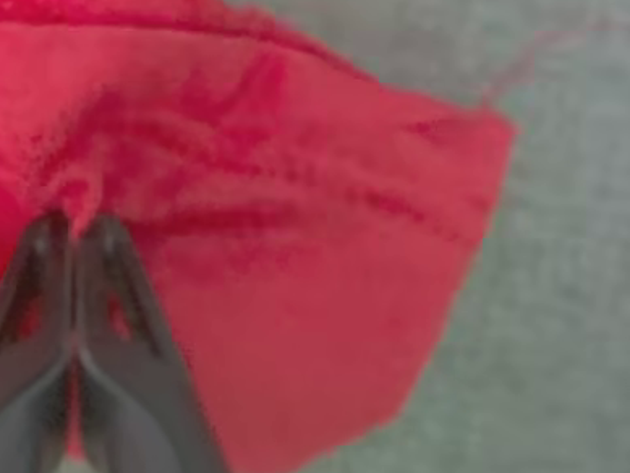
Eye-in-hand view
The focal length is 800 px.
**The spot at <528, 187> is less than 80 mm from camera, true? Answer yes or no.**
No

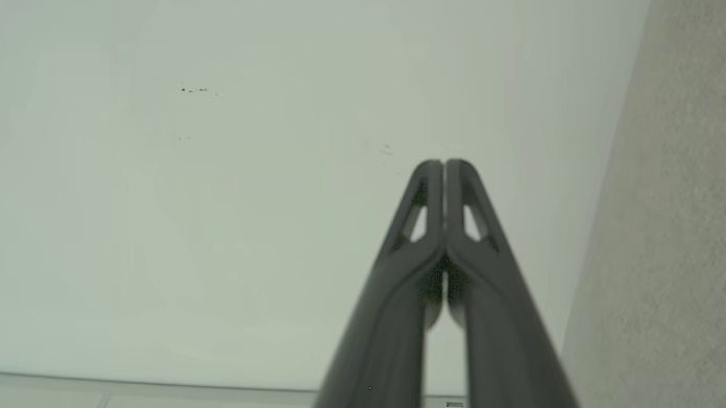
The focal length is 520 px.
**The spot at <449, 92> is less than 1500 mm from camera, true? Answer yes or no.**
Yes

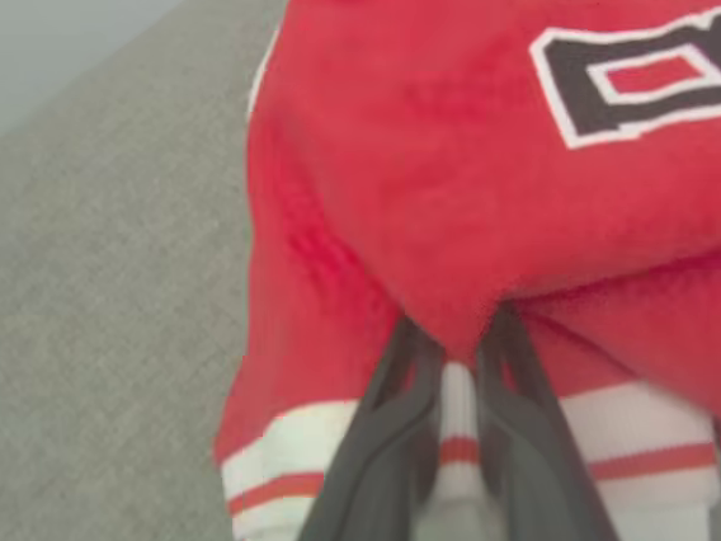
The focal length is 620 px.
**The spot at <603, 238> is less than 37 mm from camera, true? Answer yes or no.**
No

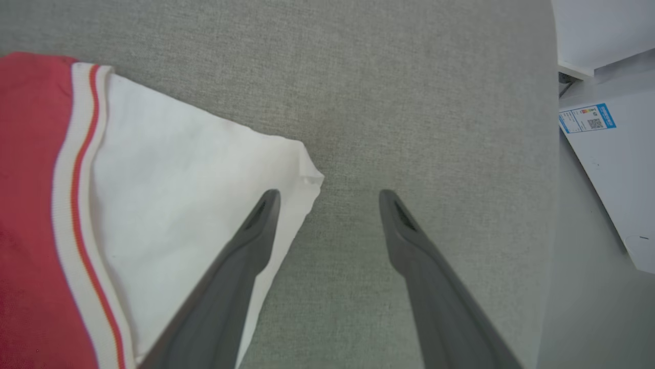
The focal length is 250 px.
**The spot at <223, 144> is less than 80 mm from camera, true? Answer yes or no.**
No

